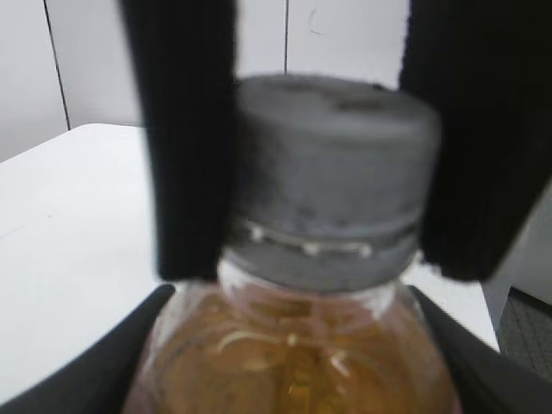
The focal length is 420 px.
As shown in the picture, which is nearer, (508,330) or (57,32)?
(57,32)

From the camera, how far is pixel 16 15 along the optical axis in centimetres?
57.7

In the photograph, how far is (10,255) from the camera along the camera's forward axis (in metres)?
0.378

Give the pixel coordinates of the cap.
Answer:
(333,173)

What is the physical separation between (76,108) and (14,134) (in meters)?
0.106

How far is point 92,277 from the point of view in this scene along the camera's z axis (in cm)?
35.3

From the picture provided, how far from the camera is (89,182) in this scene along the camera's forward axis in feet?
1.682

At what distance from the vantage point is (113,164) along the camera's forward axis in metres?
0.562

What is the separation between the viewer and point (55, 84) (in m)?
0.660

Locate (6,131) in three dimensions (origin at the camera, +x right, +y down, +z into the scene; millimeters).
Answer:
(-384, -87, 610)

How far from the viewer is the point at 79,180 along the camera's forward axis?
517 mm

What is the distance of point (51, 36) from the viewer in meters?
0.632

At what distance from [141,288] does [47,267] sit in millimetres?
90

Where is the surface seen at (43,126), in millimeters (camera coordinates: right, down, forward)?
(-359, -103, 661)

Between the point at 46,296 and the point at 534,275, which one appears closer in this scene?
the point at 46,296

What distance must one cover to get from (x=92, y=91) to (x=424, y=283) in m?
0.577

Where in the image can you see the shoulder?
[293, 353]

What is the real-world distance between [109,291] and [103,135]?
0.381 m

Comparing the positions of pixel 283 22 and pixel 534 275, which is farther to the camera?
pixel 534 275
